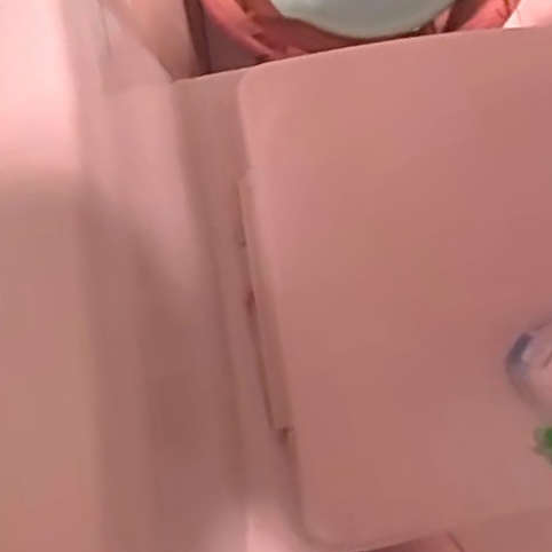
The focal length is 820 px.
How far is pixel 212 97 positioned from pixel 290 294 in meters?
0.189

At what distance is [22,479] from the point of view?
19.49 inches

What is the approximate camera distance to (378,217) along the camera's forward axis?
28.87 inches

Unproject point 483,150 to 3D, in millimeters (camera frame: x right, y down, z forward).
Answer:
(191, -116, 742)

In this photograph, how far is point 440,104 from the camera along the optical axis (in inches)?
28.29

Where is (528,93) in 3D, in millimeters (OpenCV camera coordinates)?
(232, -168, 731)

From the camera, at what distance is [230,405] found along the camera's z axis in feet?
2.162

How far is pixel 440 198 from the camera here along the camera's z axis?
2.437ft

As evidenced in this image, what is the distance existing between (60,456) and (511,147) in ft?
1.541

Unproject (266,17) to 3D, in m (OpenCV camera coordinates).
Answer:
(-0.013, -0.350, 1.074)

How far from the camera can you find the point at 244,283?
27.62 inches

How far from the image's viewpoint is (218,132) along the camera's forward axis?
728 millimetres

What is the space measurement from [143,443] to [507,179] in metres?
0.401

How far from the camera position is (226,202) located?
2.368 feet

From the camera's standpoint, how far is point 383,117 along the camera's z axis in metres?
0.704
